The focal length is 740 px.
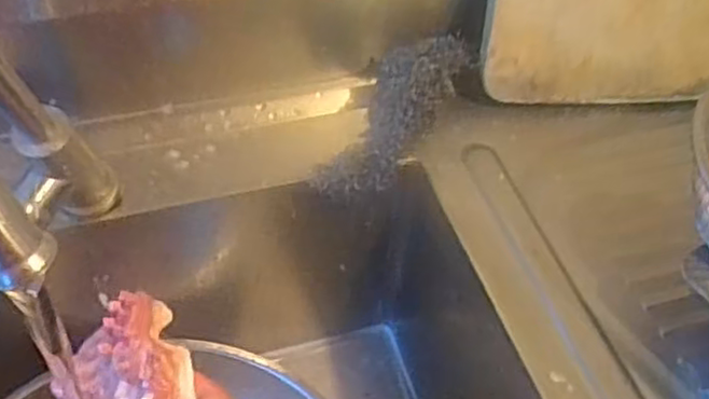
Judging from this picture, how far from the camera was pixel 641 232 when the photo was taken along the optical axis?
511 mm

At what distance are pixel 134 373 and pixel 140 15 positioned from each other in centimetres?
25.5

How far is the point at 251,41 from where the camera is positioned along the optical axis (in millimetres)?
543

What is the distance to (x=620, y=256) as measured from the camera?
0.499 m

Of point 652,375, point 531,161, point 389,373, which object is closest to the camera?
point 652,375

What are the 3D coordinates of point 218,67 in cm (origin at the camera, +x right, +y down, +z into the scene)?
(-10.1, -9.7, 54.8)

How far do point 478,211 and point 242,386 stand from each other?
9.39 inches

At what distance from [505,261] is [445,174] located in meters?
0.081

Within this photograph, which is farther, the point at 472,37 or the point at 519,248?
the point at 472,37

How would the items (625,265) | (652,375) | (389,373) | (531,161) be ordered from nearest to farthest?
1. (652,375)
2. (625,265)
3. (531,161)
4. (389,373)

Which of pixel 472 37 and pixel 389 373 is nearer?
pixel 472 37

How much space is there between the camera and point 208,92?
0.558 m

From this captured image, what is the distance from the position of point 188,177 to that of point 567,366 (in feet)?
0.923

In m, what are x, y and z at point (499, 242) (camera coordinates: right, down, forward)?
(0.097, 0.029, 0.499)

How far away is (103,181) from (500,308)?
0.269 m

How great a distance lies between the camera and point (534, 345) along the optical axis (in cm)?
44.9

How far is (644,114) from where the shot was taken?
0.589 m

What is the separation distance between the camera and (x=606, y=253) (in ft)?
1.642

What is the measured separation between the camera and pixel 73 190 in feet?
1.479

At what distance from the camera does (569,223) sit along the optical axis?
0.516m

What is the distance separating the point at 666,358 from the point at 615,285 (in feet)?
0.185

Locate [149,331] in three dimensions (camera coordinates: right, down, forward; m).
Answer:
(-0.101, 0.065, 0.364)

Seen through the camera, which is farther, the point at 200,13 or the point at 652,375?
the point at 200,13
